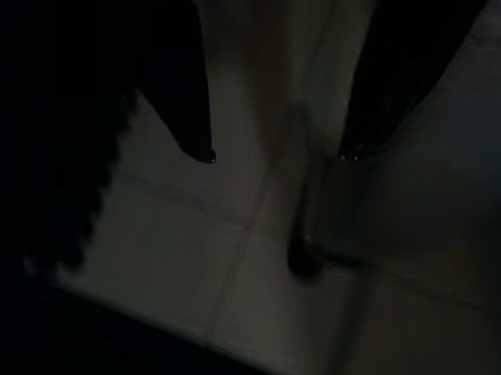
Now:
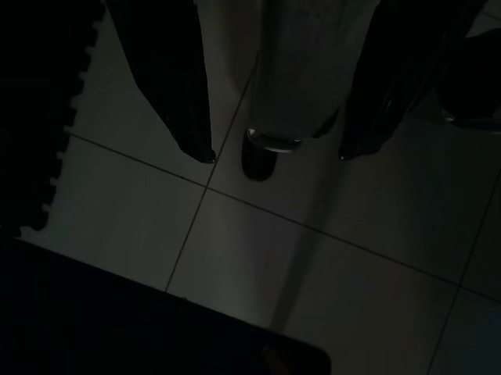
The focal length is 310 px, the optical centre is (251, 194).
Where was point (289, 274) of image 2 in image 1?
[333, 325]
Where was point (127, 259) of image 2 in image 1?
[158, 301]
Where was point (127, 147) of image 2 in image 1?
[166, 184]
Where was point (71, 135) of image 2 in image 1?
[114, 173]
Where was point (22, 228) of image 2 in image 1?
[58, 263]
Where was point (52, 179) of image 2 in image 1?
[91, 214]
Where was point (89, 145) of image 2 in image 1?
[130, 182]
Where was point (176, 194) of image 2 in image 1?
[213, 232]
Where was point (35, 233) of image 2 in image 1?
[70, 272]
